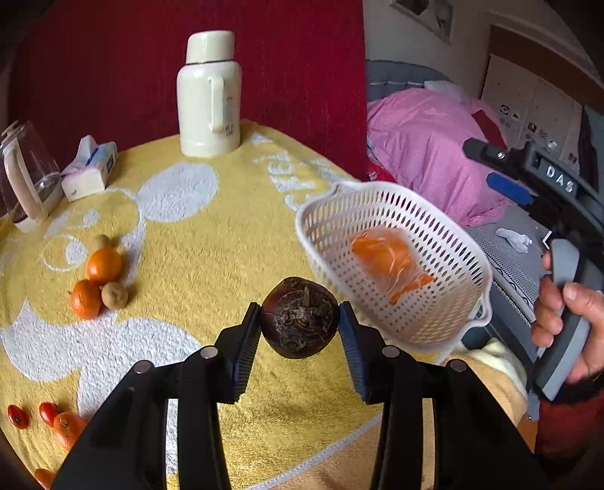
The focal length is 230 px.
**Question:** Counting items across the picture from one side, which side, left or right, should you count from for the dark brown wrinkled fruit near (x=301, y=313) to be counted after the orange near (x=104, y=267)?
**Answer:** Left.

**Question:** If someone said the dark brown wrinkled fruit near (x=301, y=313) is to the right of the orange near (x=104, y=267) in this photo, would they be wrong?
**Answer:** No.

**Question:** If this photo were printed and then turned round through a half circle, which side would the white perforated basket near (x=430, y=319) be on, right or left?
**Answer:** Left.

